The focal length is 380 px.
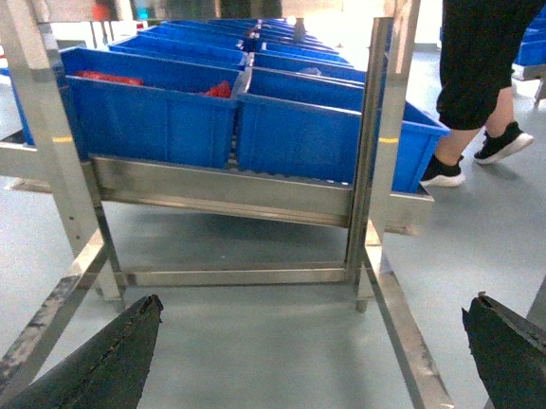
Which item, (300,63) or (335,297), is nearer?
(335,297)

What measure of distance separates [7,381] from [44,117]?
0.46m

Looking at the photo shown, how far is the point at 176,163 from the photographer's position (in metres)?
0.88

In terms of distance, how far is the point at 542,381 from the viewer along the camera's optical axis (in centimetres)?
7.0

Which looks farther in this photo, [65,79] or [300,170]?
[300,170]

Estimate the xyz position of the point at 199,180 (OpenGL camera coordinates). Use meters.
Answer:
(-0.163, 0.053, -0.841)

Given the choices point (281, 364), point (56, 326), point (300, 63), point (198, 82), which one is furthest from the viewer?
point (300, 63)

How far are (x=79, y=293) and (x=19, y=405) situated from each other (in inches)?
27.33

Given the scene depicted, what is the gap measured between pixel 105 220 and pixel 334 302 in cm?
55.6

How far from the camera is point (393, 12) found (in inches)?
23.40

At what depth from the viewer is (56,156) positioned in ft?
2.47

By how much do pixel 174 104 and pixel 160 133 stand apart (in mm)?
75

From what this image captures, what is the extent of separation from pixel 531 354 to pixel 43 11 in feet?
2.39

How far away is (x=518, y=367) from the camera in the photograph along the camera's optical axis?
77 mm

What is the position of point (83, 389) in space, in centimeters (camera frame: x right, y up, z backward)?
(-3.6, -3.5, -7.0)

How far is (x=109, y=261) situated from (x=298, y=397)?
1.556 feet

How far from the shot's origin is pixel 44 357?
0.56m

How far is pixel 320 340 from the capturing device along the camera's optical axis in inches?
32.19

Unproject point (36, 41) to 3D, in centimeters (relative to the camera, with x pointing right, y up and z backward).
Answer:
(-37.6, 26.0, -61.4)

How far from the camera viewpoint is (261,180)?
844mm

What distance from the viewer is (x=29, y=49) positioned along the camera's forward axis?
624 mm

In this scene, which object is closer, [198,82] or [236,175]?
[236,175]

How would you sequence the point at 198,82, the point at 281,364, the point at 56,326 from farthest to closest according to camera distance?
the point at 198,82 → the point at 281,364 → the point at 56,326
